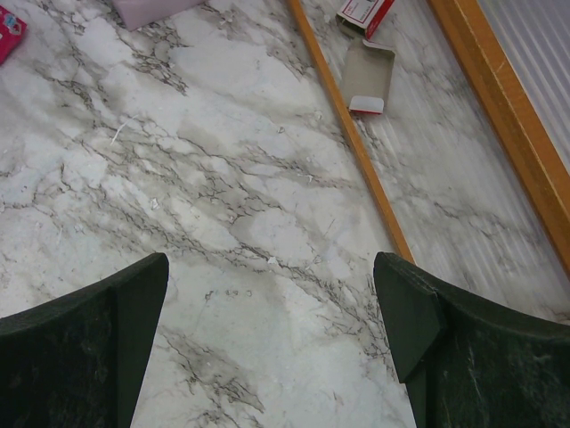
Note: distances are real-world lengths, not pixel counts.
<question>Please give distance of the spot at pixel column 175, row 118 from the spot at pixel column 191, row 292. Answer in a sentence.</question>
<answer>The Euclidean distance from the spot at pixel column 175, row 118 to the spot at pixel column 191, row 292 measures 6.7in.</answer>
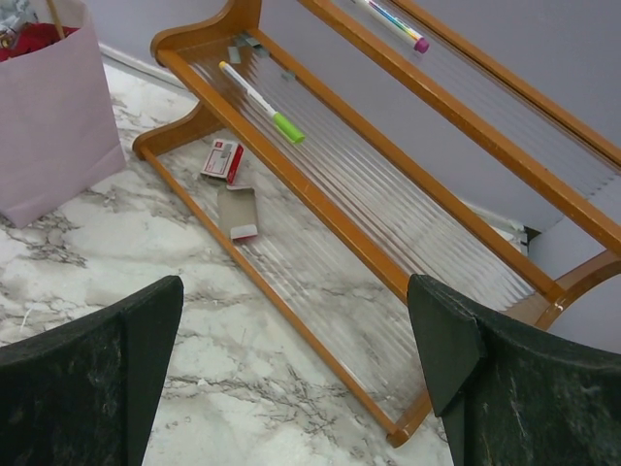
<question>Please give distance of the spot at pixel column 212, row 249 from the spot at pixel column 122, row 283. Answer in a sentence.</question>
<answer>The Euclidean distance from the spot at pixel column 212, row 249 to the spot at pixel column 122, row 283 measures 4.4in.</answer>
